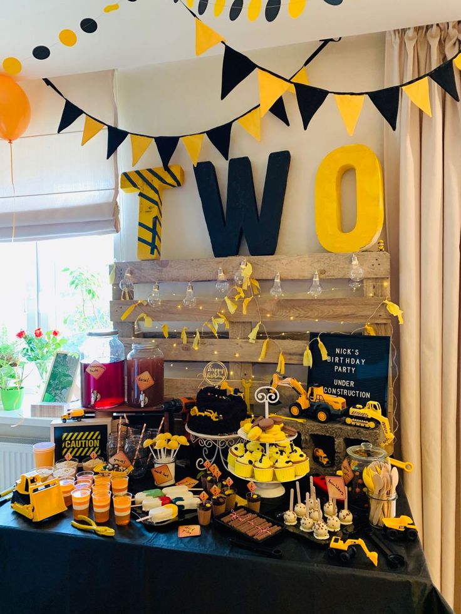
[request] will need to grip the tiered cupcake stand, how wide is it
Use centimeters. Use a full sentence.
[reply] The true width of the tiered cupcake stand is 23 centimeters.
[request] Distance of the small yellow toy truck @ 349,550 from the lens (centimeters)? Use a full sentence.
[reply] Seen from the camera, the small yellow toy truck @ 349,550 lies at a depth of 163 centimeters.
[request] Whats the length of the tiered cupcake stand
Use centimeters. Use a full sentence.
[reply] Taking its longest dimension, the tiered cupcake stand measures about 35 centimeters.
